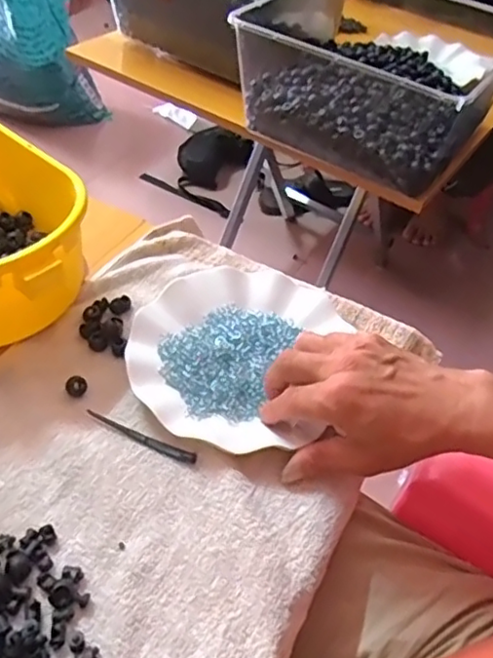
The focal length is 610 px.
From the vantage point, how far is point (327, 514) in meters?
0.425

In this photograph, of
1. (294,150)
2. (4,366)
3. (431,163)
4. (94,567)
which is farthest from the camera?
(294,150)

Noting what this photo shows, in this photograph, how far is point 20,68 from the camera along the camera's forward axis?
154.4 cm

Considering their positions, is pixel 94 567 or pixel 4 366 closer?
pixel 94 567

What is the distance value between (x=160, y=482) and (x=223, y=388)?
8.4cm

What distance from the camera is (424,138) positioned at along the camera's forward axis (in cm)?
69.4

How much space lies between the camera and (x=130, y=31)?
3.044ft

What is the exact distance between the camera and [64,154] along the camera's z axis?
5.805 feet

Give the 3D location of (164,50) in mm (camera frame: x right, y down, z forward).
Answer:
(-129, -435, 935)

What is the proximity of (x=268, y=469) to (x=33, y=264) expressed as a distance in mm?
223

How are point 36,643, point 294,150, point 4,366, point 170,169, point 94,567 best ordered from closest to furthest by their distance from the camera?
point 36,643
point 94,567
point 4,366
point 294,150
point 170,169

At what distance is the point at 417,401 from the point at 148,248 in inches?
12.50

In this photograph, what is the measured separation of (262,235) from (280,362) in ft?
3.530

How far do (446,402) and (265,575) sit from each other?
0.160 m

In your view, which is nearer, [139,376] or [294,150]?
[139,376]

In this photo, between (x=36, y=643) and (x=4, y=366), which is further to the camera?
(x=4, y=366)

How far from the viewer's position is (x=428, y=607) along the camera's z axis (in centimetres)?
42.9

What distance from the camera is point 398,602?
17.13 inches

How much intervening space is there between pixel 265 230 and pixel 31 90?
73.6cm

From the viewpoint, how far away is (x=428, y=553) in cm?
45.9

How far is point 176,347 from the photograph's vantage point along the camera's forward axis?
0.495 m

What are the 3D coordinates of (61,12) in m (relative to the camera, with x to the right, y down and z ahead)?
(-0.462, -0.793, 1.506)

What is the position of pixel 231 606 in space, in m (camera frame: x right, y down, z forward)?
(-0.009, 0.169, 0.382)
